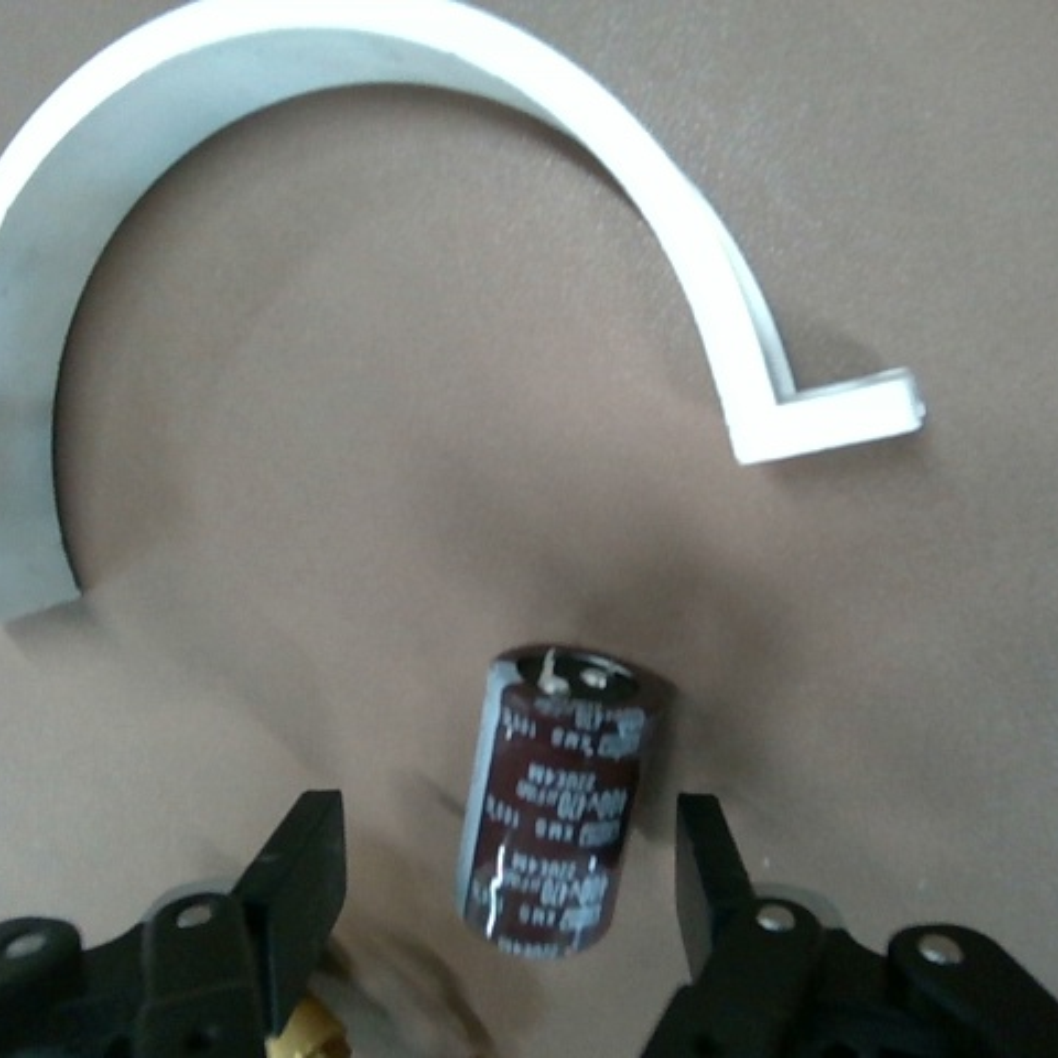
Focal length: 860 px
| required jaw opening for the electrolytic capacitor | 2.7 centimetres |
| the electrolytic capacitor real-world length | 5.2 centimetres |
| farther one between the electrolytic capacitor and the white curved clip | the white curved clip |
